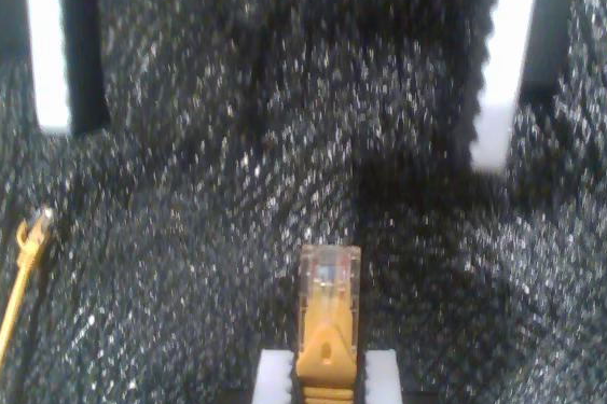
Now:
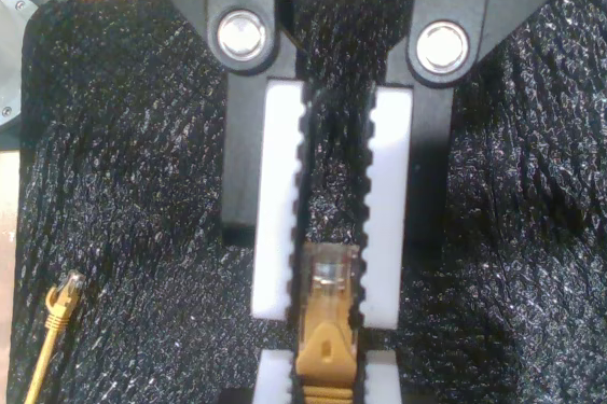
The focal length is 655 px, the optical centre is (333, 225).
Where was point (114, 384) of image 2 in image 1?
[92, 320]
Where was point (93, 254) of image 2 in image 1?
[62, 186]
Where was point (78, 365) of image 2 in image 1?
[53, 303]
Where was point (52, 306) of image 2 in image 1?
[24, 243]
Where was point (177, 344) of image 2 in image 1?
[155, 277]
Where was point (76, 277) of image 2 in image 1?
[48, 213]
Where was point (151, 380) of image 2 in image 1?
[130, 316]
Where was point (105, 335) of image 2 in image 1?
[80, 270]
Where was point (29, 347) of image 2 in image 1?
[2, 286]
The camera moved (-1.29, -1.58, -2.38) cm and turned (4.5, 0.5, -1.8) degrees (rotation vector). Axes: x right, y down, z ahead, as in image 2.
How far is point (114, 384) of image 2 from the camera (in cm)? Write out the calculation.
Same point in image 1: (92, 320)
Lens distortion: small
With the camera's turn undone = (92, 320) rotated by (-4.5, -0.5, 1.8) degrees = (78, 366)
Parallax in x = 78 - 114 = -36 px
Pixels from centre = 78 - 333 = -255 px
Depth = (focal length × move right - pixels from centre × move ahead) / parallax = (655 × (-1.29) - (-255) × (-2.38)) / (-36) = (-844.95 - 606.9) / (-36) = -1451.85 / (-36) = 40.3 cm
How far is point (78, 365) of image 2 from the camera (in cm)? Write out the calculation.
Same point in image 1: (53, 303)
Lens distortion: small
With the camera's turn undone = (53, 303) rotated by (-4.5, -0.5, 1.8) degrees = (40, 347)
Parallax in x = 40 - 78 = -38 px
Pixels from centre = 40 - 333 = -293 px
Depth = (focal length × move right - pixels from centre × move ahead) / parallax = (655 × (-1.29) - (-293) × (-2.38)) / (-38) = (-844.95 - 697.34) / (-38) = -1542.29 / (-38) = 40.6 cm
